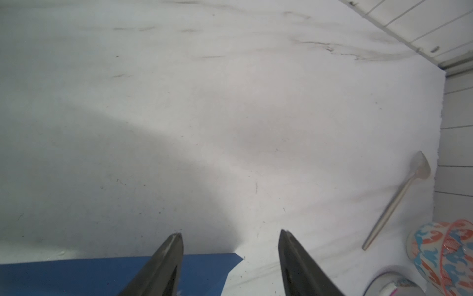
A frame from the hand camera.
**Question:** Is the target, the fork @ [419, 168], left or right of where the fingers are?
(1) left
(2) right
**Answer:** 2

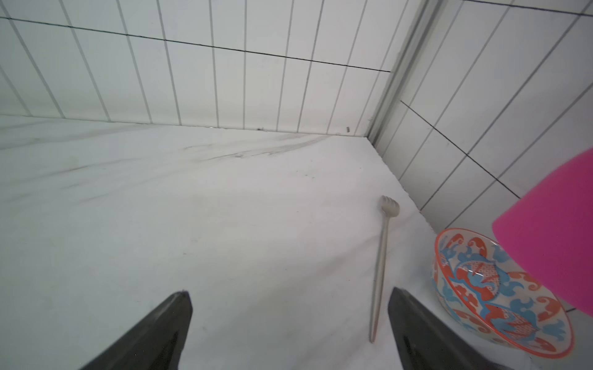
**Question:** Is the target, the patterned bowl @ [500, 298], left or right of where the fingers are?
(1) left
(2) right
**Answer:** 2

